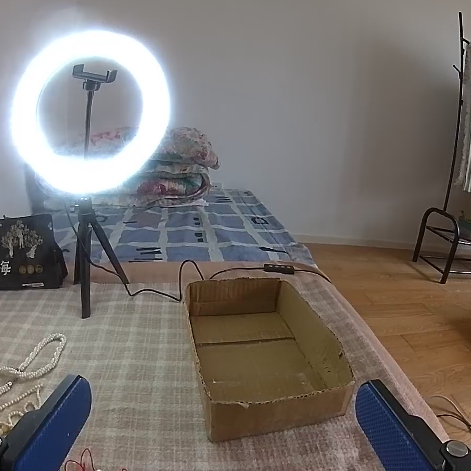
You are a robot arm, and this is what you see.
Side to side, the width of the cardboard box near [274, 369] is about 188 mm.
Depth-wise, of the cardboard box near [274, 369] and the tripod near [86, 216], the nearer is the cardboard box.
